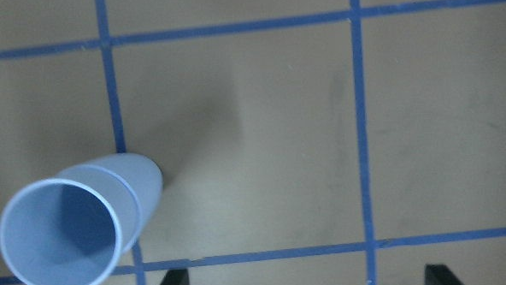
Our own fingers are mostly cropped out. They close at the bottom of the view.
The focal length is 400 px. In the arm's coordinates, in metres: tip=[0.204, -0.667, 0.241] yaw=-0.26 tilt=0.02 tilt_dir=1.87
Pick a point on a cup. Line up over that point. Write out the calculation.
Cup: at (69, 225)
Where the gripper would land: (290, 168)
Error right in the image ≈ -0.188 m
Error up in the image ≈ -0.030 m
Image right, in the arm's axes = (cos(yaw), sin(yaw)) = (cos(-0.26), sin(-0.26)) = (0.966, -0.257)
Image up, in the arm's axes = (-sin(yaw), cos(yaw)) = (0.257, 0.966)
Move = error right × image right + error up × image up = -0.188 × (0.966, -0.257) + (-0.030) × (0.257, 0.966) = (-0.189, 0.019) m
Goal = tip + move = (0.204, -0.667) + (-0.189, 0.019) = (0.015, -0.648) m
Distance to move = √((-0.189)² + 0.019²) = 0.190 m
Lined up already (within 0.02 m)? 0.190 ≥ 0.02, so no
